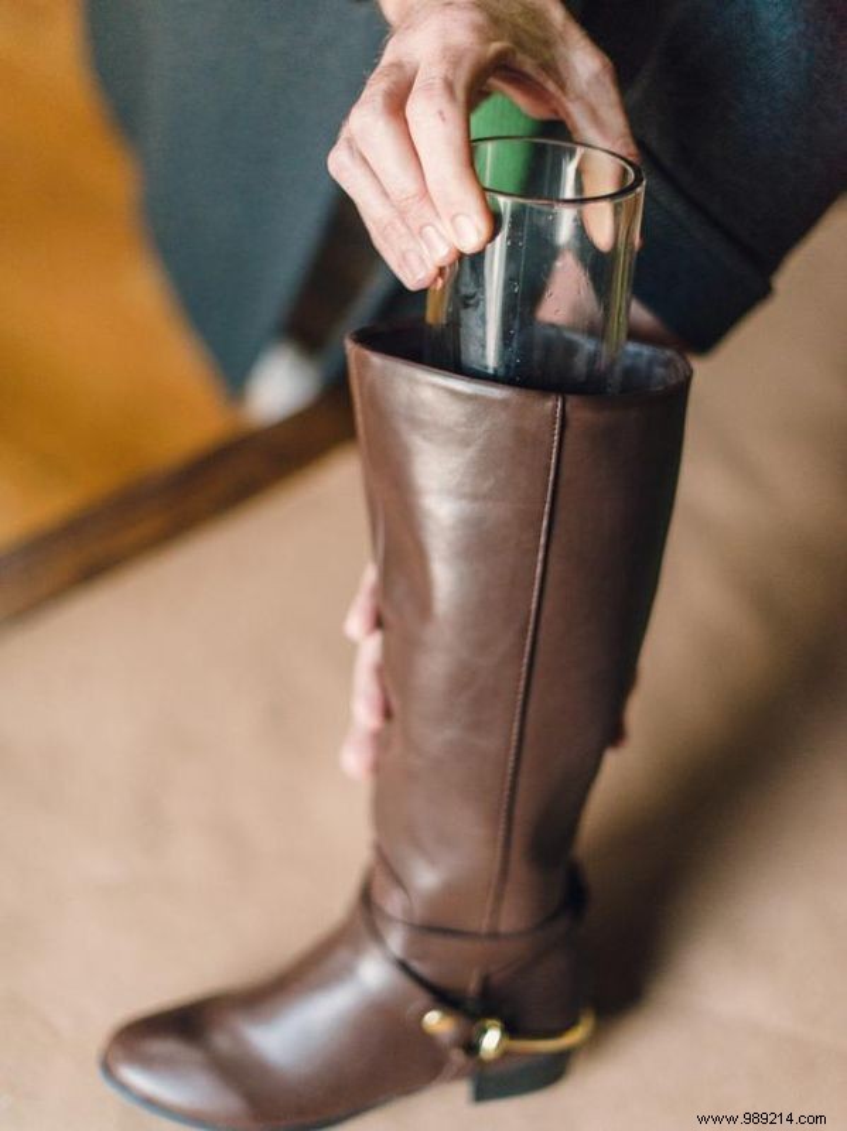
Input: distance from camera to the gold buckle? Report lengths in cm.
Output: about 107.3cm
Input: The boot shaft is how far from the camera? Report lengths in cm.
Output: about 96.5cm
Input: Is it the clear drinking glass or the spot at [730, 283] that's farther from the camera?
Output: the spot at [730, 283]
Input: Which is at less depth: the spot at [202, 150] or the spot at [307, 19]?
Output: the spot at [307, 19]
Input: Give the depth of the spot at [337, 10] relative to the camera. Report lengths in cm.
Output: about 111.6cm
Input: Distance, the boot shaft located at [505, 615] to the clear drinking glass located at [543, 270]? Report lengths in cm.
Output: about 16.8cm
